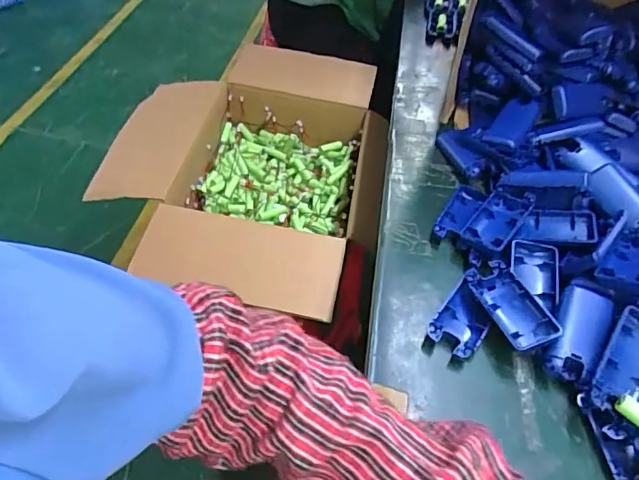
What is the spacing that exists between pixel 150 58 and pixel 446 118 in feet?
5.471

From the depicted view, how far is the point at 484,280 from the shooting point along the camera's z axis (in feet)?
1.543

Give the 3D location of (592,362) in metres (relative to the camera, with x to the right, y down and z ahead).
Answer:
(0.219, 0.098, 0.403)

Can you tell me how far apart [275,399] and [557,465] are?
23.2 cm

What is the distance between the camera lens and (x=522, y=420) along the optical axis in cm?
40.2

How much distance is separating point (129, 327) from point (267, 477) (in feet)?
2.876

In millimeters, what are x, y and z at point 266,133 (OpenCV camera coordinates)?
(-101, -205, 966)

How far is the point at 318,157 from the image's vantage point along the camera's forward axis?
92.2 centimetres

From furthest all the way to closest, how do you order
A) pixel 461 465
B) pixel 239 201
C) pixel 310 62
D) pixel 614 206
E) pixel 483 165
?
pixel 310 62
pixel 239 201
pixel 483 165
pixel 614 206
pixel 461 465

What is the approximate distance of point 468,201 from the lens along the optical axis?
0.555 metres

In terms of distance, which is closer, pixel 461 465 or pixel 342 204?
pixel 461 465

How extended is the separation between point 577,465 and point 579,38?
1.484 feet

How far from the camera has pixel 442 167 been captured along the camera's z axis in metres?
0.607

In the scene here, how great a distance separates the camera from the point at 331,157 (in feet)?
2.991

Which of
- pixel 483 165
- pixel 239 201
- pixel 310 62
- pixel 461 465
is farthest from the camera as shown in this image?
pixel 310 62

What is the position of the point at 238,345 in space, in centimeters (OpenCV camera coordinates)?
(-4.8, 6.2, 29.7)

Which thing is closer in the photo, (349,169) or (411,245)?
(411,245)

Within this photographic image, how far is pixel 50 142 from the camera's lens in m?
1.747

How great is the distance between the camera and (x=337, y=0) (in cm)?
105.1

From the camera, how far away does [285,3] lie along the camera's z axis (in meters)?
1.185

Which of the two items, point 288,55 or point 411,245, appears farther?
point 288,55

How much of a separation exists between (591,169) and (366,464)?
1.322 feet

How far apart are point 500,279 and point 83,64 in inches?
74.66
